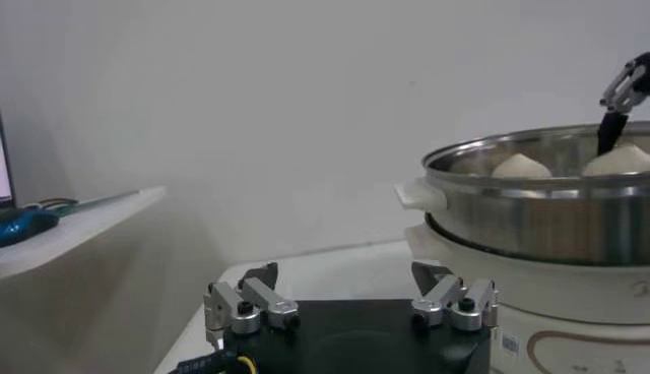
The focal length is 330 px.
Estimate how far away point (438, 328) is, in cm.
15.0
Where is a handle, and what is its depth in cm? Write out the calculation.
Location: (420, 196)
Edges: (397, 194), (444, 194)
Apparent size = 444 - 397 = 47 px
True size ~ 5.3 cm
Distance = focal length * true size / apparent size = 330 * 5.3 / 47 = 37.2 cm
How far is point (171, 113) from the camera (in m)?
0.681
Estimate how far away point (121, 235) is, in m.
0.748
